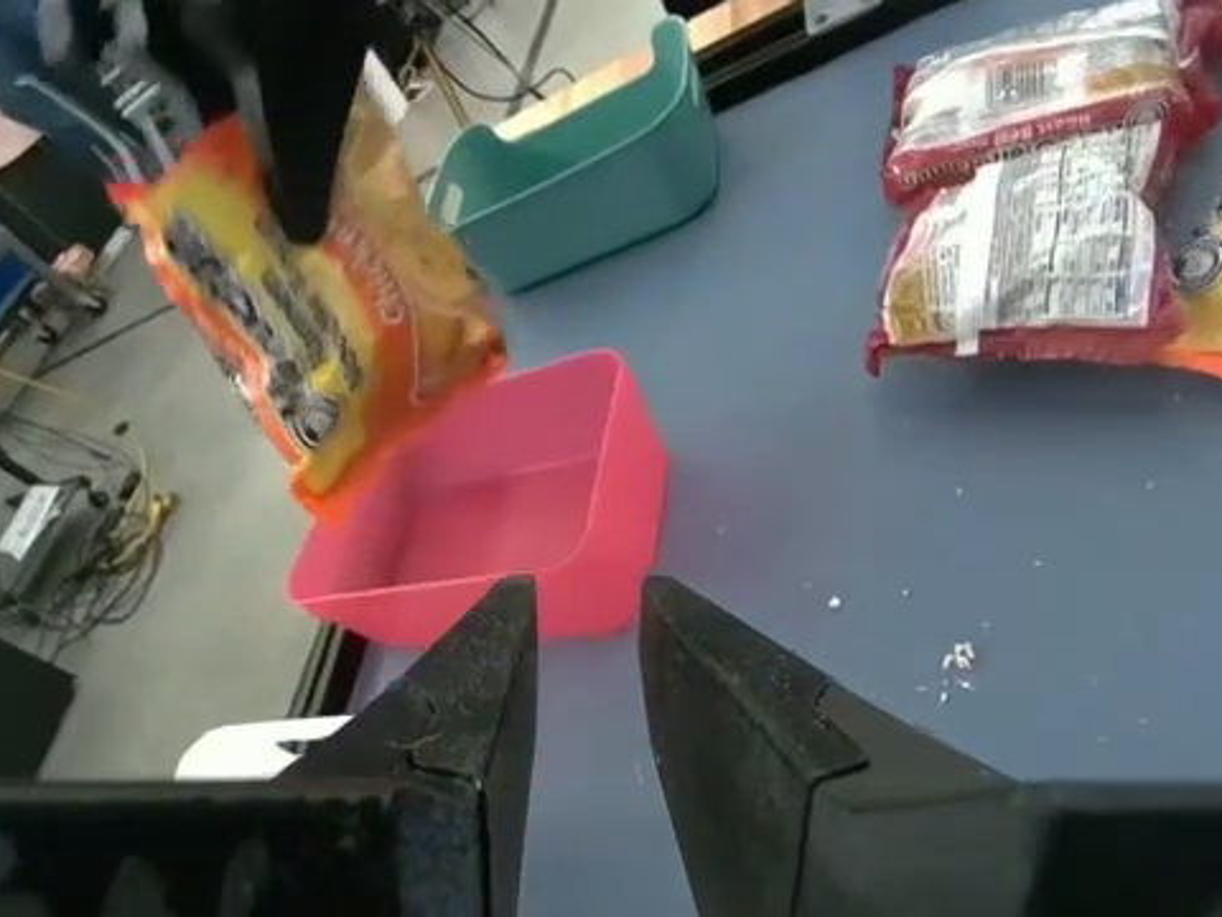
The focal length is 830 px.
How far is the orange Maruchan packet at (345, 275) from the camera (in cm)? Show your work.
Real size ~ 9.1 cm
Edges: (216, 357), (425, 225)
Size in pixels = sqrt((425 - 216)**2 + (357 - 225)**2) = 247 px
Depth = focal length * real size / size in pixels = 830 * 9.1 / 247 = 30.6 cm
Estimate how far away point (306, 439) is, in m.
0.296
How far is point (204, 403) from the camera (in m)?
3.078
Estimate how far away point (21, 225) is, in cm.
473.0
